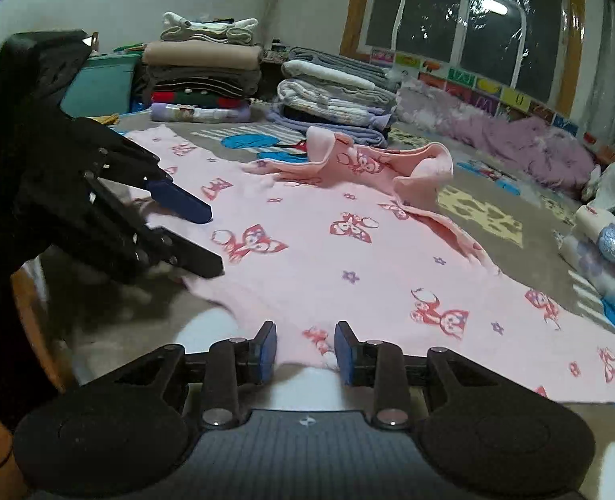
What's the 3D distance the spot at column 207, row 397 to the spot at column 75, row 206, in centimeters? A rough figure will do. 11 cm
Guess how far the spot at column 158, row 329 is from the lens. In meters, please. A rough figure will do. 0.14 m
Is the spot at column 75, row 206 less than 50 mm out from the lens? no
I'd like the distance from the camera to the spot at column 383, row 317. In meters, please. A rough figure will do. 0.17 m
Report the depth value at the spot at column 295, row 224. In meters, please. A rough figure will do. 0.24 m
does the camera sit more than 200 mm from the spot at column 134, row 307 no
